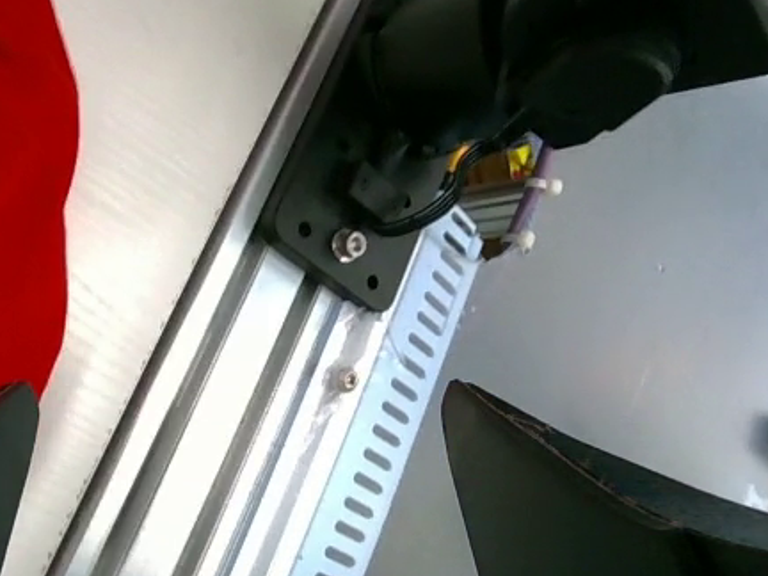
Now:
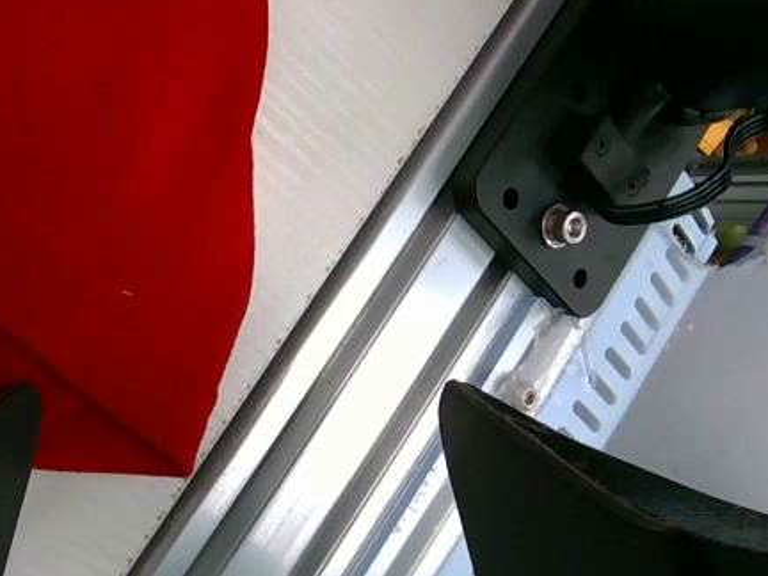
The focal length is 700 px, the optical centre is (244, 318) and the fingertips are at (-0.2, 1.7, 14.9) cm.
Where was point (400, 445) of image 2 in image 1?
[257, 432]
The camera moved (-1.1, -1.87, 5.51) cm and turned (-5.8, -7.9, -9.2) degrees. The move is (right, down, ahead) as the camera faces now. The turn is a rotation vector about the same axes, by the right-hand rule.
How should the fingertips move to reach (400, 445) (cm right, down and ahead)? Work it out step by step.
In image 1: (257, 432)
Lens distortion: small
With the camera's turn undone = (257, 432) rotated by (5.8, 7.9, 9.2) degrees = (341, 370)
Disparity in y = 370 - 445 = -75 px
Pixels from centre = 370 - 318 = 52 px
Depth = (focal length · move down - pixels from centre · move ahead) / disparity = (700 · (-1.87) - 52 · 5.51) / (-75) = (-1309 - 286.52) / (-75) = -1595.52 / (-75) = 21.3 cm
Right of the camera = (x - centre x) · depth / focal length = (400 - 244) · 21.3 / 700 = 4.7 cm
Down from the camera = (y - centre y) · depth / focal length = (445 - 318) · 21.3 / 700 = 3.9 cm
From the fingertips = (right, down, depth) - fingertips = (4.7, 3.9, 21.3) - (-0.2, 1.7, 14.9) = (4.9, 2.2, 6.4) cm
Between the fingers? no
